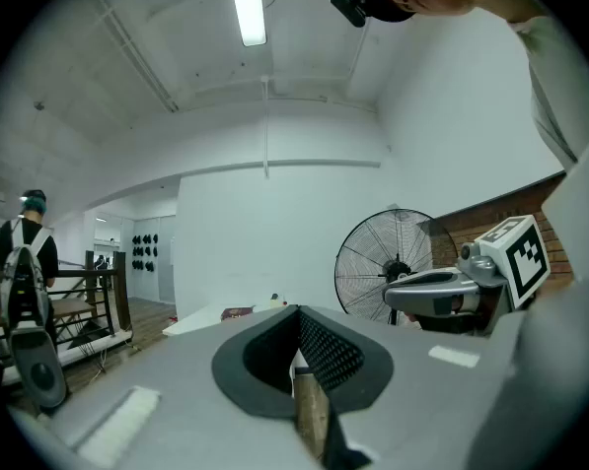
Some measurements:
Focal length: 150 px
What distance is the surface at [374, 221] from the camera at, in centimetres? Approximately 81.8 cm.
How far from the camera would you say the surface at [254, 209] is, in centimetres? The surface at [254, 209] sits about 133.9 cm away.
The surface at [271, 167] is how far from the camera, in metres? Estimated at 1.402 m.
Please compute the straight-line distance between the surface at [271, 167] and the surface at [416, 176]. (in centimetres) It's about 136.7 cm.
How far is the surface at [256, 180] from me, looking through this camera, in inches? The camera is 54.3 in from the surface at [256, 180].
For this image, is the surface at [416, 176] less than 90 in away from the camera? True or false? true
